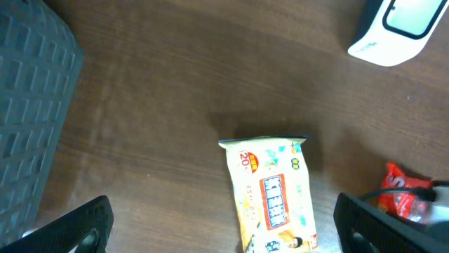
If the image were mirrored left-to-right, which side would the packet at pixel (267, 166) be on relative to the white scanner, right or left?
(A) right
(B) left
(A) right
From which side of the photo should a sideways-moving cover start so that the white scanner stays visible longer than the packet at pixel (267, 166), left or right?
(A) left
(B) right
(A) left
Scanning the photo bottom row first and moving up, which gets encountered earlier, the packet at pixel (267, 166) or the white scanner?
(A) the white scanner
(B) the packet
(B) the packet
